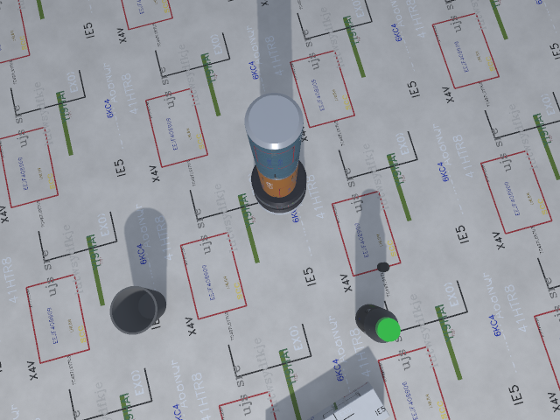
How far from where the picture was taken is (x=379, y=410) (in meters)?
0.62

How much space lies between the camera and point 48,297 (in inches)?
27.27

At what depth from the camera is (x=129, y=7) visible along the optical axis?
2.500ft

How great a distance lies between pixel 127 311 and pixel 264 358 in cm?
22.5

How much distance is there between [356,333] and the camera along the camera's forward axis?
0.68 m

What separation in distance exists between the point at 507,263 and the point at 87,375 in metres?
0.70

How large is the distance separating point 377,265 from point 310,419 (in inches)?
10.25

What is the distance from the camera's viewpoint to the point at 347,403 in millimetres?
628

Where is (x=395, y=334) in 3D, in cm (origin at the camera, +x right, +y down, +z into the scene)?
(15.0, 16.2, 55.3)

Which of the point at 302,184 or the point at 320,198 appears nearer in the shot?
the point at 302,184

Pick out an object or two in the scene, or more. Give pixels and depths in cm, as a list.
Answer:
- bottle (378, 323): 56.0 cm
- cup (136, 309): 67.9 cm
- can (275, 134): 37.6 cm

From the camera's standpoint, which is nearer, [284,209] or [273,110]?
[273,110]

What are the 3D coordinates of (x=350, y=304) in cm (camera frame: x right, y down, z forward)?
(11.4, 15.2, 68.5)

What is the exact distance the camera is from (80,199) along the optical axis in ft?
2.34

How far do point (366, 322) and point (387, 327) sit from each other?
0.04 metres

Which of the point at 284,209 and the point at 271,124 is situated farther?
the point at 284,209

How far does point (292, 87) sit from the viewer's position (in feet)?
2.42

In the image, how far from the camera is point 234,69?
74.3cm
